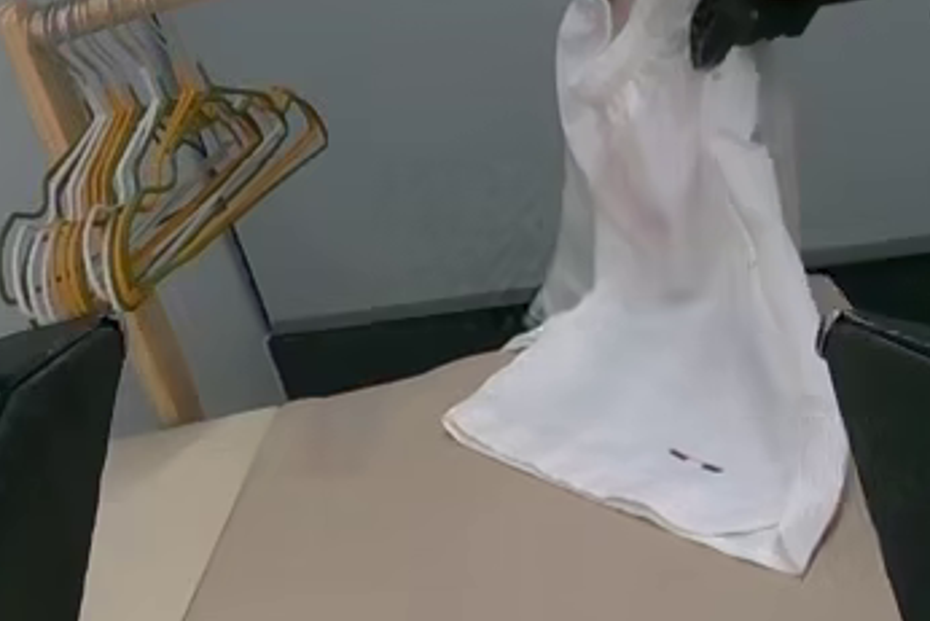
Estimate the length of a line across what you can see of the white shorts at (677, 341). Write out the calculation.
True span: about 24.6 cm
Edge pixels: (627, 513), (762, 54)
Apparent span = sqrt((762 - 627)^2 + (513 - 54)^2) = 478 px
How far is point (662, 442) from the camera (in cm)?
56.6
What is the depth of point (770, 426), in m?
0.55
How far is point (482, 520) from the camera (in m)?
0.56
